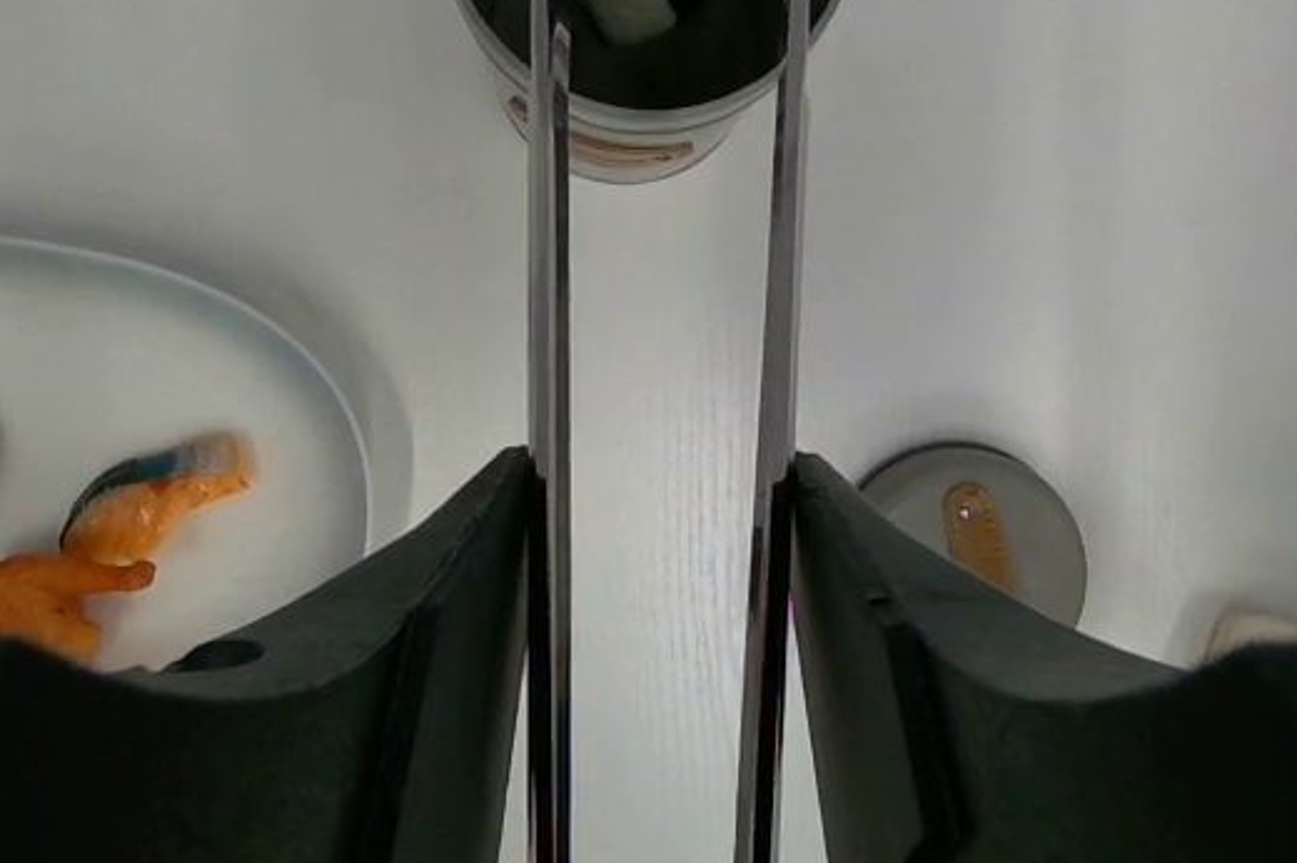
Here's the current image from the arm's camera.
Q1. For moving the food at (130, 510) to the white plate at (96, 360), state the direction in the image: up or down.
1: down 2: up
A1. 2

Q2. Is the food at (130, 510) over 5.8 cm wide?
1: No 2: Yes
A2. 1

Q3. Does the white plate at (96, 360) need to be pushed right or left to be horizontally centred in the photo?
1: left 2: right
A3. 2

